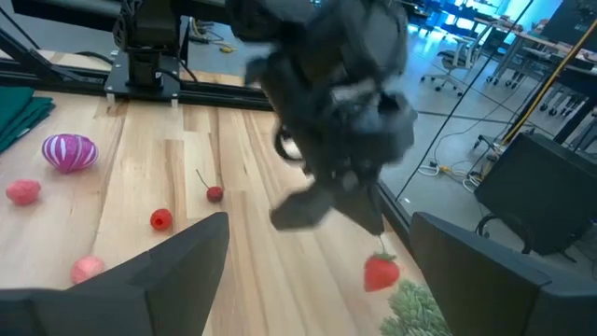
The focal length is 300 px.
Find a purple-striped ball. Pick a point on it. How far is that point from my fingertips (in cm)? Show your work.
Where the fingertips would meet: at (325, 221), depth ~ 10.9 cm
Purple-striped ball: at (69, 150), depth ~ 36.2 cm
Ahead = object depth - fingertip depth = 36.2 - 10.9 = 25.3 cm
Right of the fingertips ~ -28.5 cm
Down from the fingertips ~ -4.2 cm
Straight-line distance = sqrt(ahead**2 + right**2 + down**2) = sqrt(25.3**2 + (-28.5)**2 + (-4.2)**2) = 38.3 cm
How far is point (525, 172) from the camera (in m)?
1.915
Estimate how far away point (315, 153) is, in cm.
27.6
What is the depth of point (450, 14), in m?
4.211
